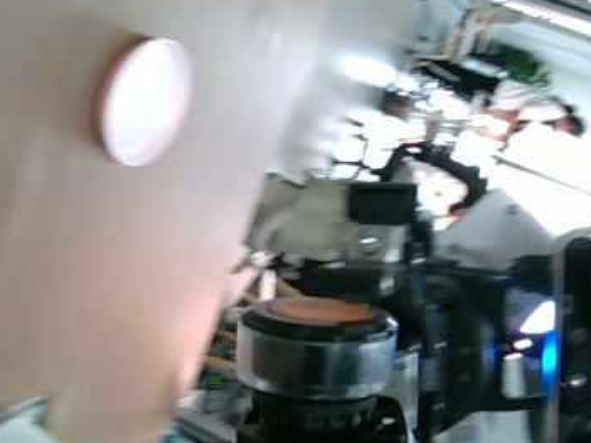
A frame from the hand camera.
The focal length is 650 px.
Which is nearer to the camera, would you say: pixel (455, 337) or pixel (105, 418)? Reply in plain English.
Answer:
In the comparison between pixel (455, 337) and pixel (105, 418), the closer to the camera is pixel (455, 337).
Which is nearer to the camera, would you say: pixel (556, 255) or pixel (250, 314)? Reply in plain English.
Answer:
In the comparison between pixel (556, 255) and pixel (250, 314), the closer to the camera is pixel (250, 314).
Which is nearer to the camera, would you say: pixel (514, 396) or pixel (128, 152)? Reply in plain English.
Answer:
In the comparison between pixel (514, 396) and pixel (128, 152), the closer to the camera is pixel (514, 396).
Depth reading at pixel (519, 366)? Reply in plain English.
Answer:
Pixel (519, 366) has a depth from the camera of 0.274 metres.
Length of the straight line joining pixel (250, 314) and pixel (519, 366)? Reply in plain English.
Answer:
The distance from pixel (250, 314) to pixel (519, 366) is 0.172 metres.
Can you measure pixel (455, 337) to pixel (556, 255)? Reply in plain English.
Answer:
Measured in 3D, the distance from pixel (455, 337) to pixel (556, 255) is 0.056 metres.
